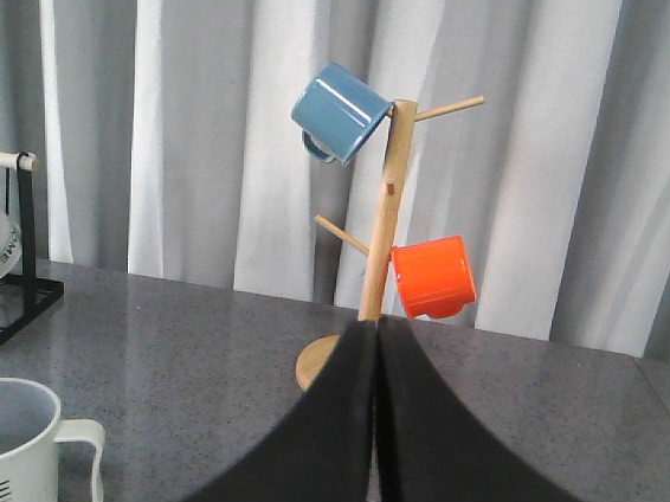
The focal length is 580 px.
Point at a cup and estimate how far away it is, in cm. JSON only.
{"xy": [337, 111], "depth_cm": 50.0}
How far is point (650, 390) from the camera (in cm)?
67.1
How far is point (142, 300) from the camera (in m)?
0.685
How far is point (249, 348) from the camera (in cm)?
62.5
